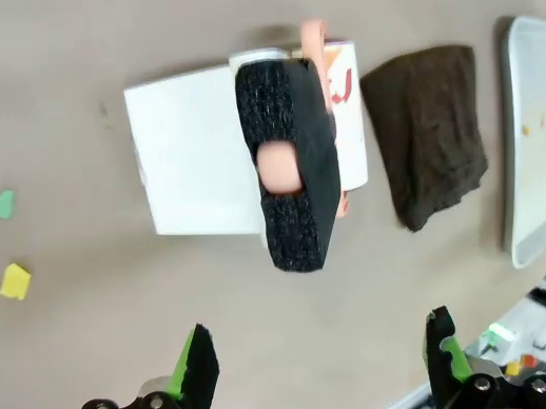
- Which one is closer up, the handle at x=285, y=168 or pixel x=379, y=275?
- The handle at x=285, y=168
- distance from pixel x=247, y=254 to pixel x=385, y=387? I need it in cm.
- Approximately 28.7cm
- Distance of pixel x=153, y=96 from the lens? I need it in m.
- Approximately 0.227m
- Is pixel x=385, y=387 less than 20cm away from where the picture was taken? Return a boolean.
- False
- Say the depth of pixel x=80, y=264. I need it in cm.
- Approximately 24.7cm
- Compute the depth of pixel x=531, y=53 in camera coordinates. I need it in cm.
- Approximately 43.9cm
